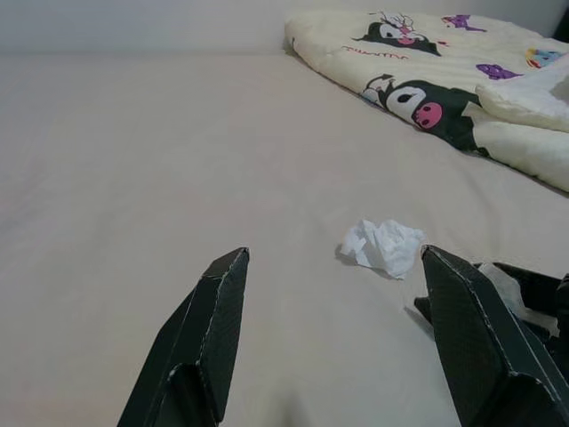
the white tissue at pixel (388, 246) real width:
5.7cm
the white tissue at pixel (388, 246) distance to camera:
28.9cm
